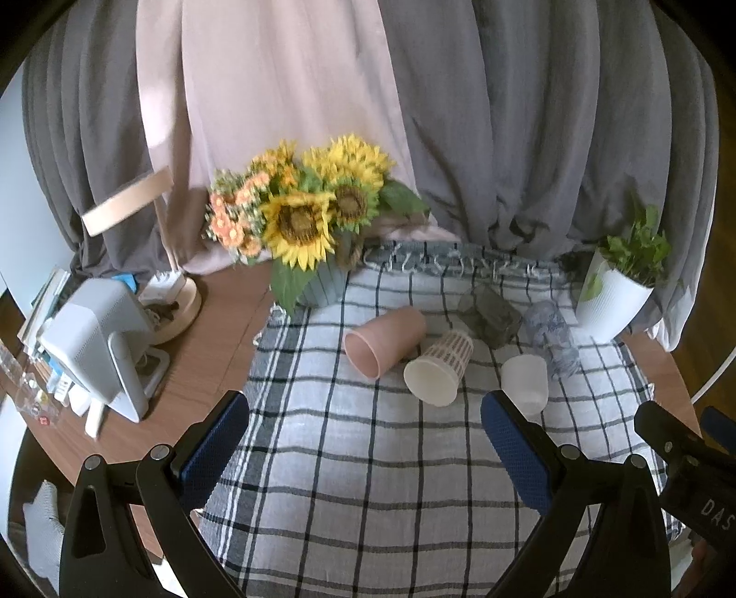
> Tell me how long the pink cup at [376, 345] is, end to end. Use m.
Roughly 0.120 m.
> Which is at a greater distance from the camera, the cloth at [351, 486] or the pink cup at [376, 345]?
The pink cup sits farther back.
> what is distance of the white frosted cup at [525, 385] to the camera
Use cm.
Roughly 30.3 cm.
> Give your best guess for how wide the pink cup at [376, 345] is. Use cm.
Looks like 6.3 cm.
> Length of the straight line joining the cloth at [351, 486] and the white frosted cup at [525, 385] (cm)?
Close to 24.1 cm.
